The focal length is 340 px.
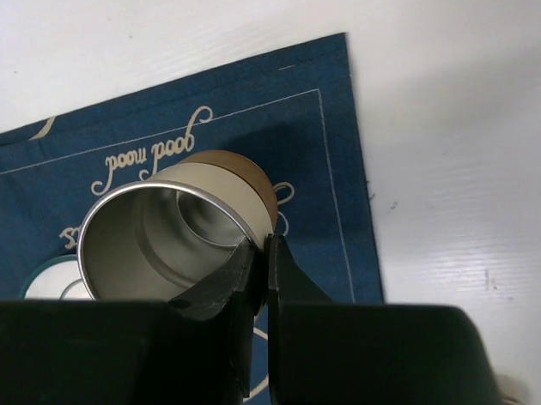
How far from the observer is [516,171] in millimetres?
178

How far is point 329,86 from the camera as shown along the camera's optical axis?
0.19 m

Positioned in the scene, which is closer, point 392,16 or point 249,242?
point 249,242

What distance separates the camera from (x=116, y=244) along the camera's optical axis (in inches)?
6.13

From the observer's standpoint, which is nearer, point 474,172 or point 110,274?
point 110,274

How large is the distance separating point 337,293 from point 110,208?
151 millimetres

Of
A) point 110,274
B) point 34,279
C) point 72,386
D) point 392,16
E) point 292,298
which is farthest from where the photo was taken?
point 34,279

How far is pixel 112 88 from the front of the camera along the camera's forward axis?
227 millimetres

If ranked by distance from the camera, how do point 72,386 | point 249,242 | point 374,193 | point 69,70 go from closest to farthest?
point 72,386, point 249,242, point 374,193, point 69,70

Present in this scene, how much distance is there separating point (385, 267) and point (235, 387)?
0.539ft

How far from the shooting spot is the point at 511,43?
163mm

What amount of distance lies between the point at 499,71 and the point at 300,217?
0.13 m

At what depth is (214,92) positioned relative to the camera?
0.21 meters

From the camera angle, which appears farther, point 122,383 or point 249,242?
point 249,242

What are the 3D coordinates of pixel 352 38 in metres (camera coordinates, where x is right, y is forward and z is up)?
(0.045, 0.181, 0.090)

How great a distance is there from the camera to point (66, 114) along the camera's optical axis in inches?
9.53

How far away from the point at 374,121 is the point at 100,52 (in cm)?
18.2

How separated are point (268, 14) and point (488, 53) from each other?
118 mm

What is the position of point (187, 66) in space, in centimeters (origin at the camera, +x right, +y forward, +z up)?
(-5.2, 21.0, 8.5)

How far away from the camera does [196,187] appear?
12.9cm

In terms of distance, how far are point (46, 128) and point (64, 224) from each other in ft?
0.25

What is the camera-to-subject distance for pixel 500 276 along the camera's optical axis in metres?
0.20

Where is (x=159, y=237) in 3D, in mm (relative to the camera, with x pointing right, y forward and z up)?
(-59, 179, -18)
